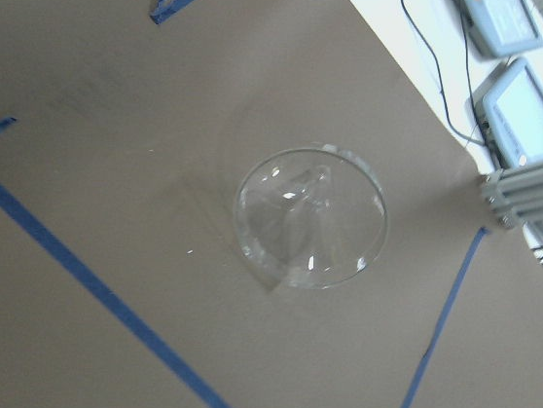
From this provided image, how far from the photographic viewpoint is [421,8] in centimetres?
82.5

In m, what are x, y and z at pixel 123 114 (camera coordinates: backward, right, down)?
(-0.321, -0.106, -0.064)

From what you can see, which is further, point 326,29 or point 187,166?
point 326,29

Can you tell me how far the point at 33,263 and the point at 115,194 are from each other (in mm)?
67

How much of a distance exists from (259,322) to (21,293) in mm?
166

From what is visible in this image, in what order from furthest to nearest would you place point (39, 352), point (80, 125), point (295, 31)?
1. point (295, 31)
2. point (80, 125)
3. point (39, 352)

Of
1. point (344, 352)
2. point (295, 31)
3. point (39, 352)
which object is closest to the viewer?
point (39, 352)

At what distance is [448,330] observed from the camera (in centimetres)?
47.1

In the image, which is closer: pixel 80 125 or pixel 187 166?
pixel 80 125

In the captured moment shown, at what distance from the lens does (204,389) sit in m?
0.313

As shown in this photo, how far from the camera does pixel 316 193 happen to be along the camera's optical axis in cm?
40.7

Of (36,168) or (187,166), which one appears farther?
(187,166)

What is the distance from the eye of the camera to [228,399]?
1.055 ft

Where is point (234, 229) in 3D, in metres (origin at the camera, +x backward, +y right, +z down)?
(-0.353, -0.029, 0.020)

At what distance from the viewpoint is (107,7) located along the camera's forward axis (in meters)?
0.332

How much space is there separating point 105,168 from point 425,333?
340mm

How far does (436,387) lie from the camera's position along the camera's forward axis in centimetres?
44.5

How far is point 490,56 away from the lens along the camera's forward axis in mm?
920

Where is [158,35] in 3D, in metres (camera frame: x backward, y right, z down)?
(-0.353, -0.089, -0.133)

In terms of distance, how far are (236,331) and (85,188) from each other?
14.9 centimetres

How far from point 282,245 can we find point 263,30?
202 mm

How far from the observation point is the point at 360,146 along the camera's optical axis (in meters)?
0.459

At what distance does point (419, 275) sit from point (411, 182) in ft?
0.325
